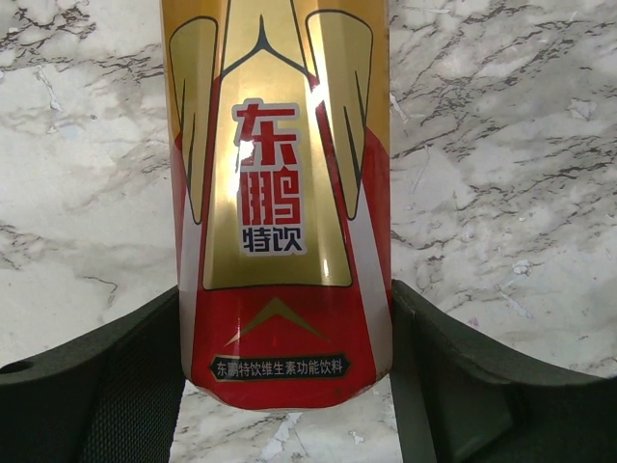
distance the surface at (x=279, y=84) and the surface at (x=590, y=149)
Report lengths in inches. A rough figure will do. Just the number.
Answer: 6
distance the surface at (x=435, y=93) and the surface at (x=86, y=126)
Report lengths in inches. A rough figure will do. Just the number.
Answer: 5
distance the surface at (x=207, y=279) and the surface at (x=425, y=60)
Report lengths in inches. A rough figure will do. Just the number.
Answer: 5
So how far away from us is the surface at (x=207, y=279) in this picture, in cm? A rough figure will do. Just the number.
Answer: 11
